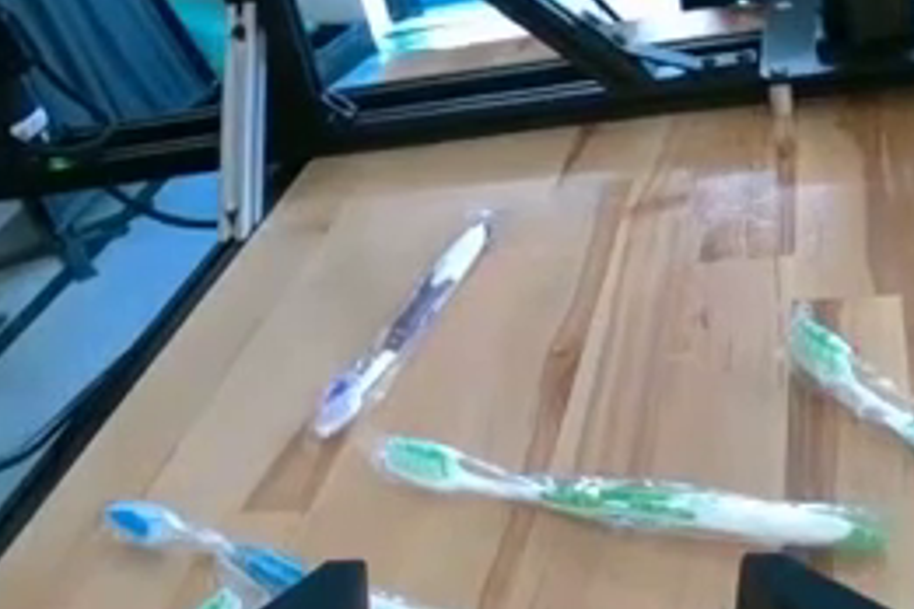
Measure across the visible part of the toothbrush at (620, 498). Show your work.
Real size ≈ 19.0 cm
Edges: (378, 460), (879, 540)
Size in pixels = √((879 − 378)² + (540 − 460)²) = 507 px
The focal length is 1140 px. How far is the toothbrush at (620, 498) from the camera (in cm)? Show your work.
Distance = focal length × real size / size in pixels = 1140 × 19.0 / 507 = 42.7 cm
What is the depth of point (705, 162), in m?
0.61
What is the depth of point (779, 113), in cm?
63.1
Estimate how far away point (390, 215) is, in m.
0.65
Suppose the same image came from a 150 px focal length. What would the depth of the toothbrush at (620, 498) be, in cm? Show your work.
Distance = focal length × real size / size in pixels = 150 × 19.0 / 507 = 5.6 cm
